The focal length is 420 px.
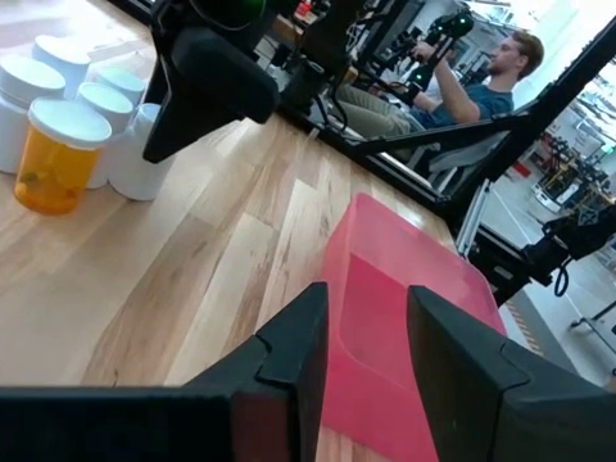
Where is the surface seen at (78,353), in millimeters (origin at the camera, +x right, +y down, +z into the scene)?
(-126, 68, 236)

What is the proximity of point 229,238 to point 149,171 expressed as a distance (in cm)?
8.9

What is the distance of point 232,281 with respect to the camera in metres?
0.35

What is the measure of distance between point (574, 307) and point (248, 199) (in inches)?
145.65

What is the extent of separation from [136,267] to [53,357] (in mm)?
88

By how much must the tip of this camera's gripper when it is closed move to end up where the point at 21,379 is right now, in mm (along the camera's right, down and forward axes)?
(-158, 53, 103)

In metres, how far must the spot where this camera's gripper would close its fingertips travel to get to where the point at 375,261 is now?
0.38

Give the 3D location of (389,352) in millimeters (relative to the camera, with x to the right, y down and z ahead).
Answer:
(78, 115, 390)

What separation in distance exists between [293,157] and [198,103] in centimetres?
33.4

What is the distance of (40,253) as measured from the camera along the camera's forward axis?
27.1 cm

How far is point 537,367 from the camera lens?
63 millimetres

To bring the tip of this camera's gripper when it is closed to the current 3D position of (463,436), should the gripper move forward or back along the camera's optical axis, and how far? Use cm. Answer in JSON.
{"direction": "back", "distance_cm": 3.9}

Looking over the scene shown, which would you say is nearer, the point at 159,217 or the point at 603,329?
the point at 159,217

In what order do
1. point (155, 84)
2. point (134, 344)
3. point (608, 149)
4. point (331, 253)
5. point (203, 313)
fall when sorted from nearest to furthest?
point (134, 344)
point (203, 313)
point (155, 84)
point (331, 253)
point (608, 149)

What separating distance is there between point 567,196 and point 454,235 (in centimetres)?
385.7

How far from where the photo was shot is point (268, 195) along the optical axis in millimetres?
491

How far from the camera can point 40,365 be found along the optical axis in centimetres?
22.2

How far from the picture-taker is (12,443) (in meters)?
0.04

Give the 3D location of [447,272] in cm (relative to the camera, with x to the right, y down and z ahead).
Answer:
(16.5, 4.9, 48.1)

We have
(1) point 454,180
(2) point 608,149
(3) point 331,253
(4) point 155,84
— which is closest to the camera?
(4) point 155,84

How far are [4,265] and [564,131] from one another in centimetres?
474.7

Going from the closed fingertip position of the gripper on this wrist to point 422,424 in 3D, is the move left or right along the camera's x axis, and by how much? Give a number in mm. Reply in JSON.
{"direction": "right", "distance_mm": 59}

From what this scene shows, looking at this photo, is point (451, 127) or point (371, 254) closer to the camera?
point (371, 254)

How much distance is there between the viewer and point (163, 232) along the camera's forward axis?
346 mm

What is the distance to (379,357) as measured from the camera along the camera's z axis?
1.230 ft

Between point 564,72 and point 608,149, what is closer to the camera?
point 564,72

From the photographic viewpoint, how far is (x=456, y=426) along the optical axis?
73 millimetres
